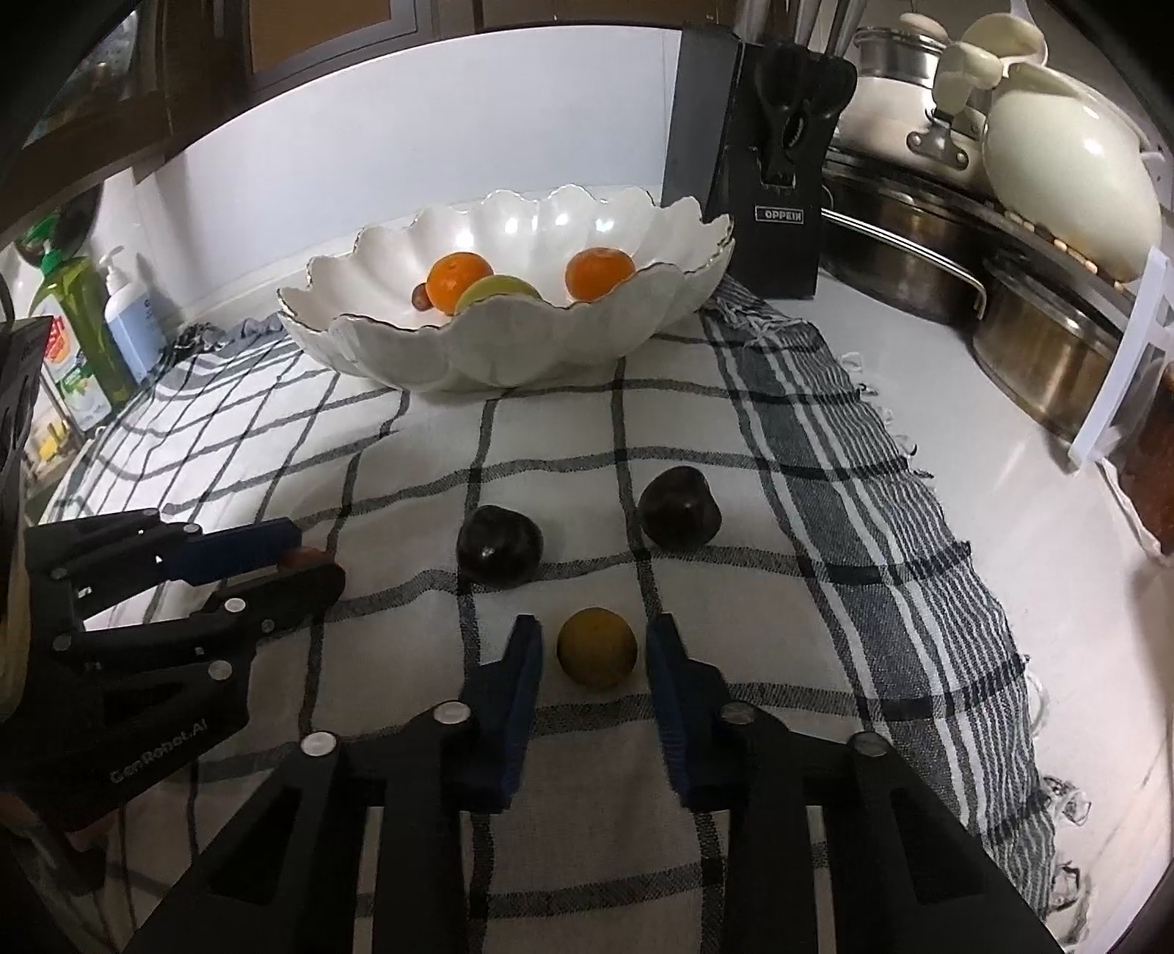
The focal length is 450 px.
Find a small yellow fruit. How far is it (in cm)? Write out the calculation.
Location: (596, 643)
Edges: (568, 619), (625, 677)
Span in the image = sqrt((625 - 568)^2 + (677 - 619)^2) = 81 px
Actual span: about 2.2 cm
Distance from the camera = focal length * actual span / span in the image = 450 * 2.2 / 81 = 12.2 cm
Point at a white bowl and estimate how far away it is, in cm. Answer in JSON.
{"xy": [356, 319], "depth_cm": 14.5}
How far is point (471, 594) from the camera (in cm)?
14.6
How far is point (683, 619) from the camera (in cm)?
13.7
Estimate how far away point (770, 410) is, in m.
0.205
